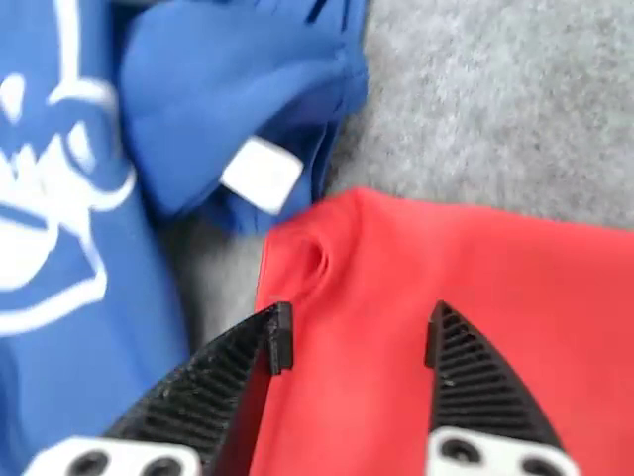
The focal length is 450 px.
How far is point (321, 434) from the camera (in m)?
0.16
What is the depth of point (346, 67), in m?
0.12
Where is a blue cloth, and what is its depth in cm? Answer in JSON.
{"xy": [216, 74], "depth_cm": 9.9}
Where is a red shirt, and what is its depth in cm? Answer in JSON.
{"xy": [364, 265], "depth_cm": 14.9}
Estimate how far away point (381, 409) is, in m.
0.15
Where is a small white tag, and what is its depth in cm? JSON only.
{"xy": [263, 173], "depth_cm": 10.5}
